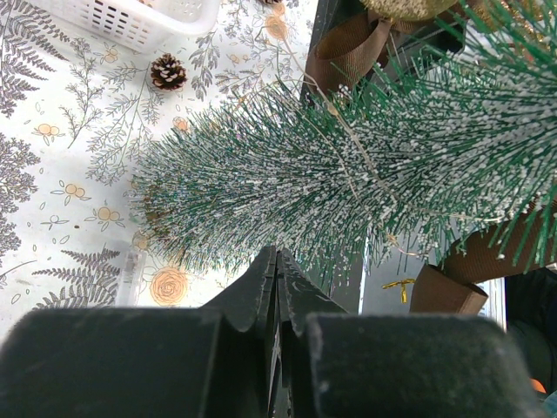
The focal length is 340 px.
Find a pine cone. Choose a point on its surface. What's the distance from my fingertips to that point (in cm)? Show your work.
Where the fingertips would meet: pixel (275, 256), depth ≈ 14.9 cm
Pine cone: pixel (167, 70), depth ≈ 36.5 cm
Ahead = object depth - fingertip depth = 36.5 - 14.9 = 21.6 cm
Right of the fingertips ≈ -11.9 cm
Down from the fingertips ≈ -17.3 cm
Distance = sqrt(ahead^2 + right^2 + down^2) = sqrt(21.6^2 + (-11.9)^2 + (-17.3)^2) = 30.1 cm
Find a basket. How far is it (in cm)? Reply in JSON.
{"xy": [136, 28], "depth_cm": 32.2}
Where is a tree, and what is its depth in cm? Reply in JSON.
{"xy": [441, 152], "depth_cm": 11.2}
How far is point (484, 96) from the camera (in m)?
0.100
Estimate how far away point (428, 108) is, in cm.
11.2
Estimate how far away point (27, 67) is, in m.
0.318
